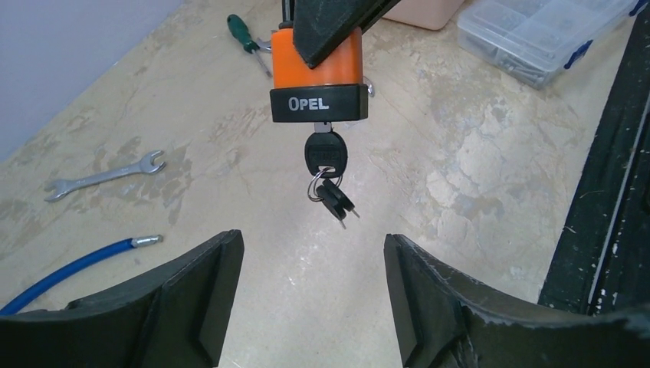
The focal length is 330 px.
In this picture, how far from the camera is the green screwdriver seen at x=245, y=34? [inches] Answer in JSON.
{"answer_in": 20.2}
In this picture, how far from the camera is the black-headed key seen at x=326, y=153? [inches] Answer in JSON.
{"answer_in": 6.2}
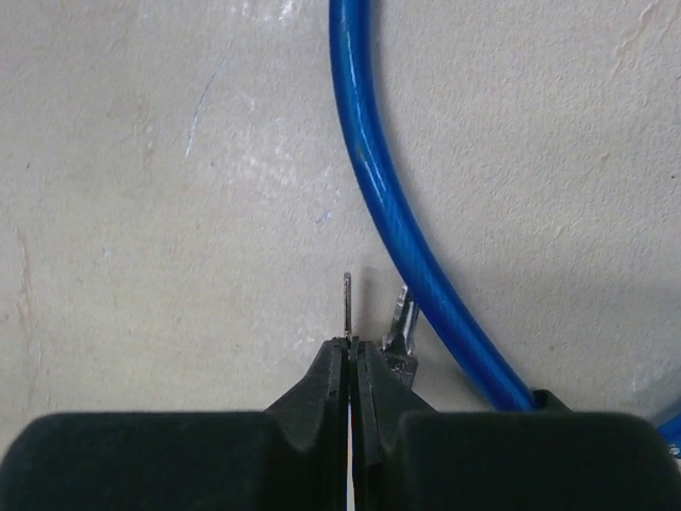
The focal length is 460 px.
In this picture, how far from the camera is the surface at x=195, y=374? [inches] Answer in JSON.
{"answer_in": 7.2}
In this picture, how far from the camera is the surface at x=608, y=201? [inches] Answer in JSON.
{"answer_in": 5.3}
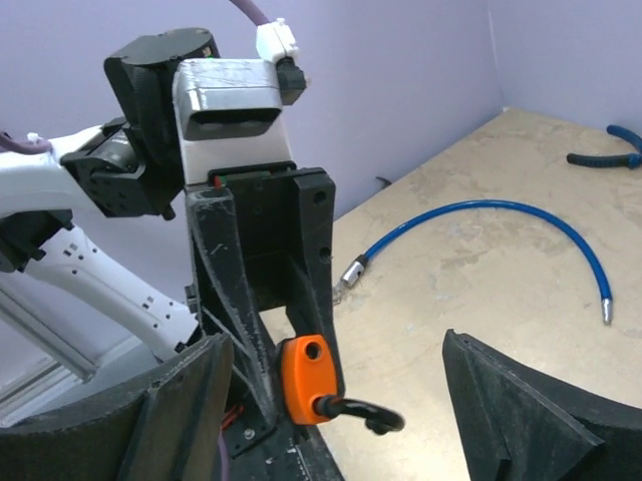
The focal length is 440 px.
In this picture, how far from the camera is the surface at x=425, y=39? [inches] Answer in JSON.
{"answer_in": 33.3}
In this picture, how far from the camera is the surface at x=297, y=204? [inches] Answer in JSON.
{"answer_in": 9.2}
